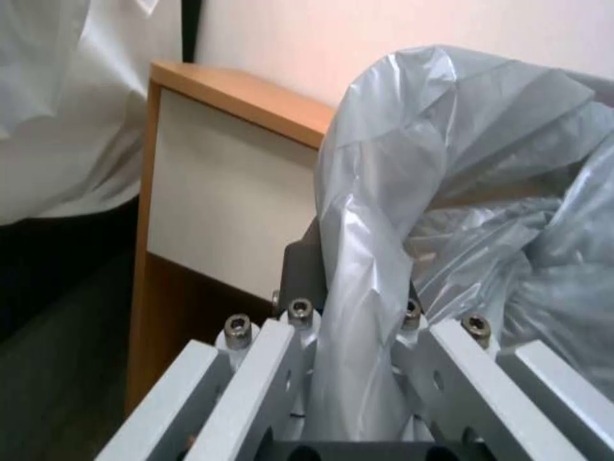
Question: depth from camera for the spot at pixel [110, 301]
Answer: roughly 21.9 in

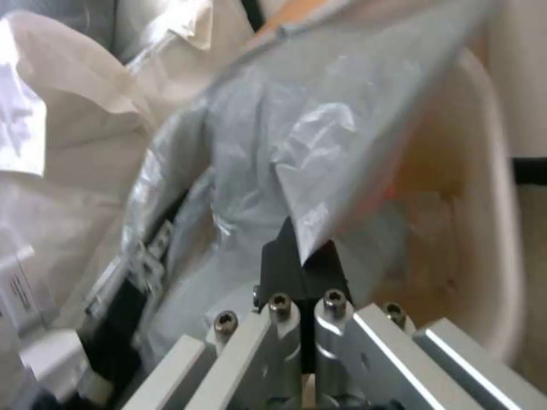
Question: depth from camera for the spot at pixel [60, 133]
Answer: roughly 13.7 in

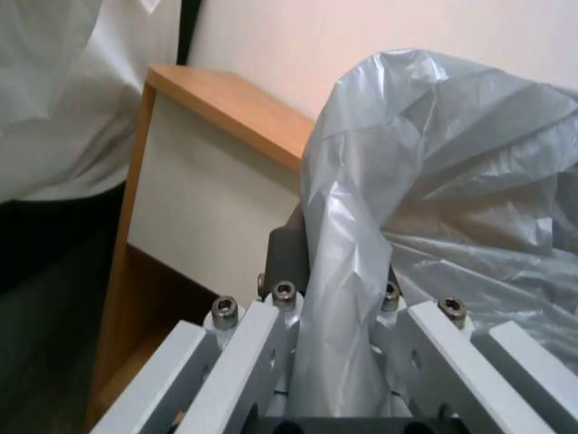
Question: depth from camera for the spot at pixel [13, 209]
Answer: roughly 11.1 in

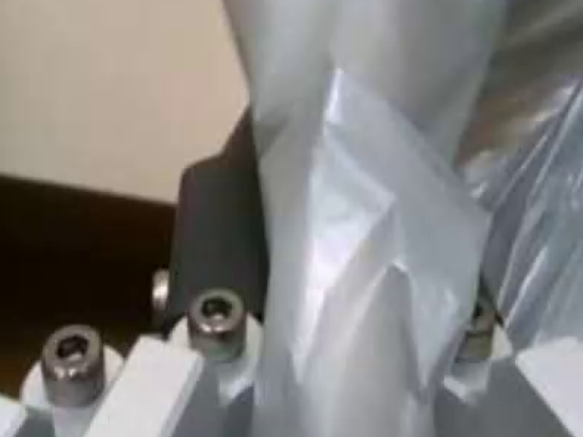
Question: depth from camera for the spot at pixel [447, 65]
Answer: roughly 4.7 in

